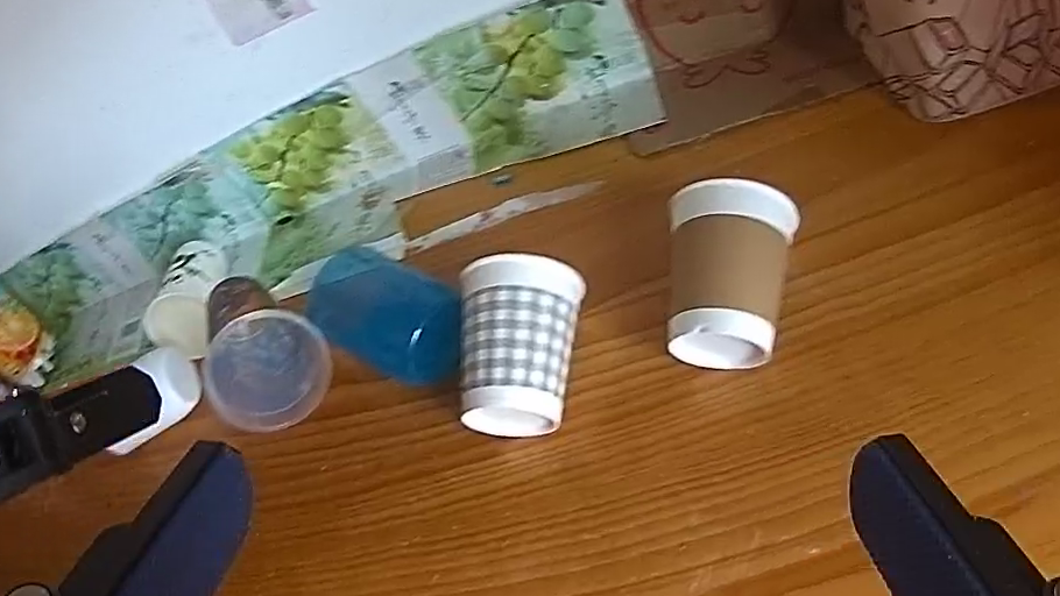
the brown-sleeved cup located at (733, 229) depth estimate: 14.1 in
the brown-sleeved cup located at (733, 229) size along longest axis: 3.9 in
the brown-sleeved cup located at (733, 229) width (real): 2.3 in
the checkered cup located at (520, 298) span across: 2.3 in
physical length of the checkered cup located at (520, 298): 4.1 in
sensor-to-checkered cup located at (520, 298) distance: 15.2 in
